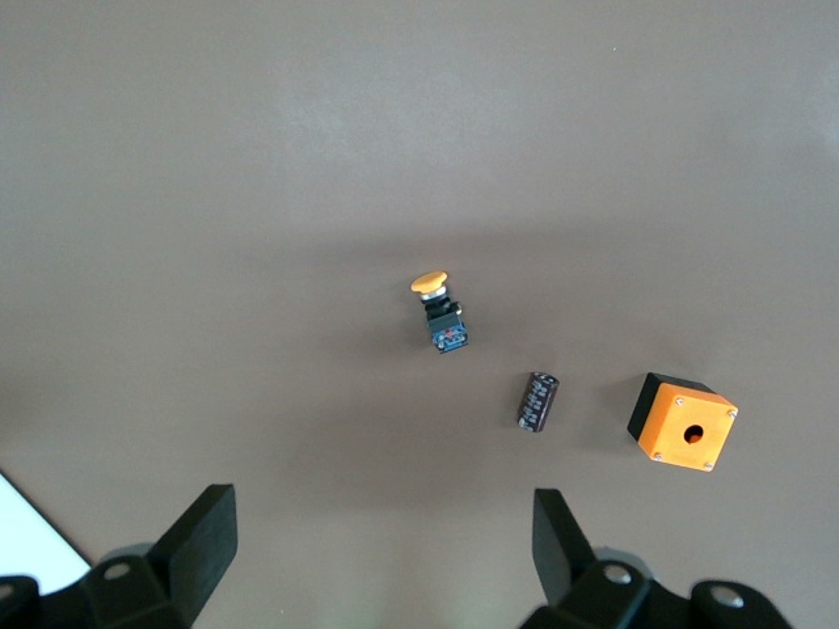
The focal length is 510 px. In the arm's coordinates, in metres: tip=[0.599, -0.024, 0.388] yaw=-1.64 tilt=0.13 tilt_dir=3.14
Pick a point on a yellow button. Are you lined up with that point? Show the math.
Yellow button: at (429, 282)
Where the gripper would land: (405, 285)
Gap right in the picture ≈ 0.025 m
Gap up in the picture ≈ 0.007 m
Picture right, in the arm's axes = (cos(yaw), sin(yaw)) = (cos(-1.64), sin(-1.64)) = (-0.069, -0.998)
Picture up, in the arm's axes = (-sin(yaw), cos(yaw)) = (0.998, -0.069)
Move = gap right × picture right + gap up × picture up = 0.025 × (-0.069, -0.998) + 0.007 × (0.998, -0.069) = (0.005, -0.025) m
New position = tip + move = (0.599, -0.024) + (0.005, -0.025) = (0.604, -0.049) m
Distance to move = √(0.005² + (-0.025)²) = 0.025 m
Lined up (within 0.02 m)? 0.025 ≥ 0.02, so no
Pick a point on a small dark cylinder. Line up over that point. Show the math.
Small dark cylinder: at (540, 392)
Where the gripper would land: (405, 285)
Gap right in the picture ≈ 0.145 m
Gap up in the picture ≈ -0.118 m
Picture right, in the arm's axes = (cos(yaw), sin(yaw)) = (cos(-1.64), sin(-1.64)) = (-0.069, -0.998)
Picture up, in the arm's axes = (-sin(yaw), cos(yaw)) = (0.998, -0.069)
Move = gap right × picture right + gap up × picture up = 0.145 × (-0.069, -0.998) + (-0.118) × (0.998, -0.069) = (-0.128, -0.137) m
New position = tip + move = (0.599, -0.024) + (-0.128, -0.137) = (0.471, -0.161) m
Distance to move = √((-0.128)² + (-0.137)²) = 0.187 m
Lined up to begin with (within 0.02 m)? 0.187 ≥ 0.02, so no
